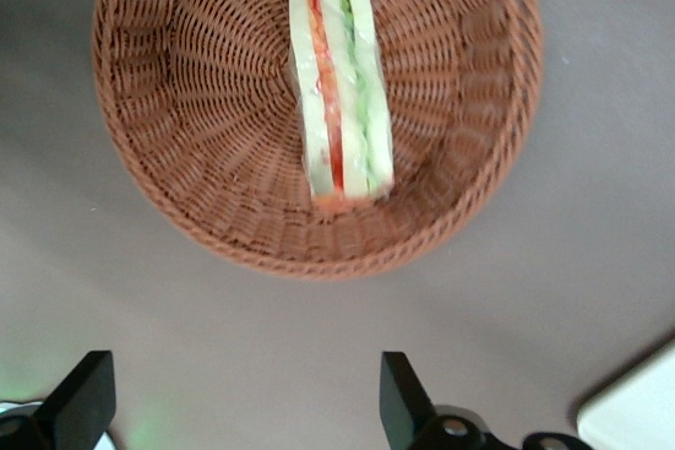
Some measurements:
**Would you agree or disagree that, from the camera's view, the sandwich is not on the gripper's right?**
disagree

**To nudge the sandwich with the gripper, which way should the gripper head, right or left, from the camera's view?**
right

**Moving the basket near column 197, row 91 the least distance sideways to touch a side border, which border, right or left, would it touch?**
left

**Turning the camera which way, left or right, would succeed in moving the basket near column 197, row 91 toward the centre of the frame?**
left

